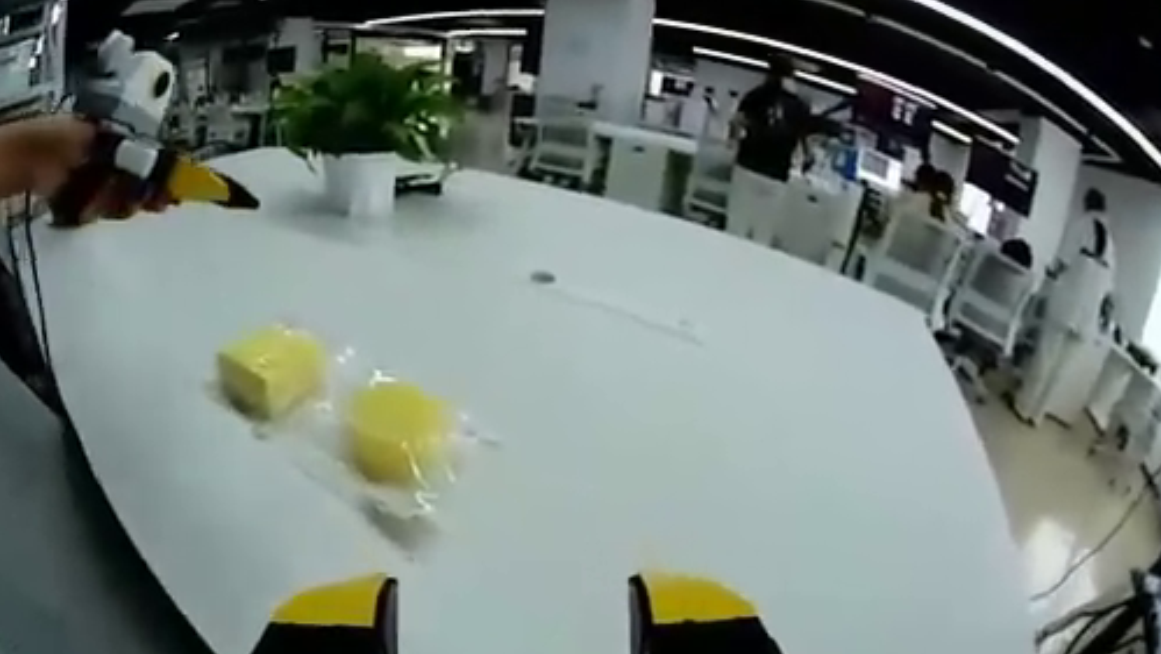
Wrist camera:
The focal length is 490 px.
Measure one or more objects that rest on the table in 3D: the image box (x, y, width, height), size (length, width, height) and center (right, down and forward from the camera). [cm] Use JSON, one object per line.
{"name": "yellow sponge", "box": [347, 382, 104, 107], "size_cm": [7.6, 6.8, 4.1], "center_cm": [-13.5, 8.3, 34.0]}

